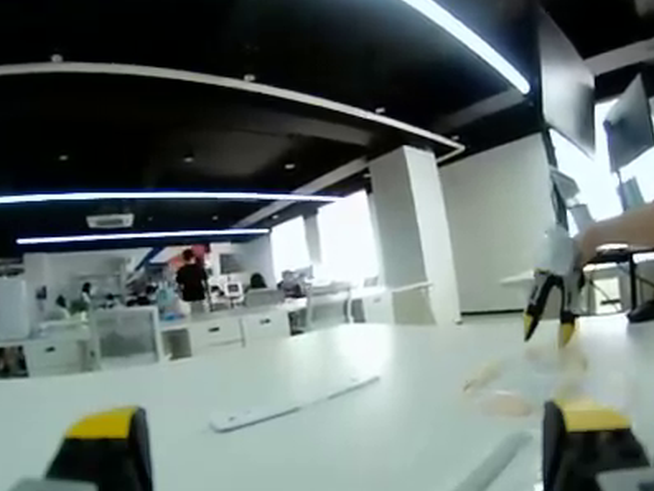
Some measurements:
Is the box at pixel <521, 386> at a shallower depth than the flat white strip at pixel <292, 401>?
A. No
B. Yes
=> B
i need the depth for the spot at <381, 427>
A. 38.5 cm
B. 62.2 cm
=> A
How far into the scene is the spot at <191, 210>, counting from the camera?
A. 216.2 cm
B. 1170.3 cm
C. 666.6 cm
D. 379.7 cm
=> C
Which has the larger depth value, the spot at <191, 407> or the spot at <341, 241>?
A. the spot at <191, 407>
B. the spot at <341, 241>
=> B
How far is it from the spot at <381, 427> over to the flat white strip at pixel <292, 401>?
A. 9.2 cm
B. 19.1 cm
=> B
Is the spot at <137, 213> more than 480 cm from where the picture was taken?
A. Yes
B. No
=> A
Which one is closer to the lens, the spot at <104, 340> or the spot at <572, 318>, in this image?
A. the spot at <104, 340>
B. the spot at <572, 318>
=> B
